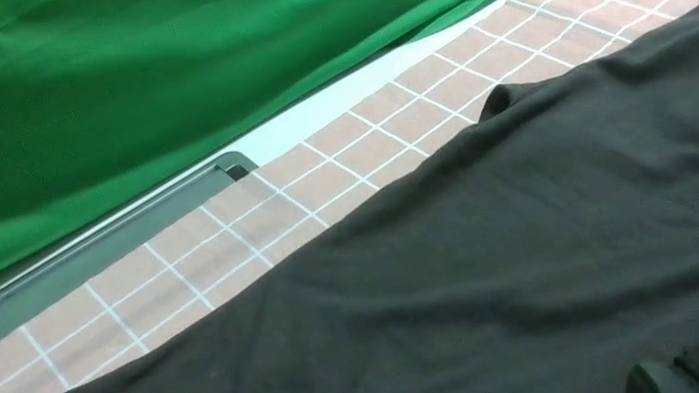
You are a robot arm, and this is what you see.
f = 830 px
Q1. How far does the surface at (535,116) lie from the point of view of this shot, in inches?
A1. 24.2in

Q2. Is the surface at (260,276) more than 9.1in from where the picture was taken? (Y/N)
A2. Y

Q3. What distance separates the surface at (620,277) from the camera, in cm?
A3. 49.8cm

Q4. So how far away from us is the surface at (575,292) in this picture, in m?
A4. 0.496m

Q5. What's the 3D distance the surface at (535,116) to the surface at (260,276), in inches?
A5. 9.2in

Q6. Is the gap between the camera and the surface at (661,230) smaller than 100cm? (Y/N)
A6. Y

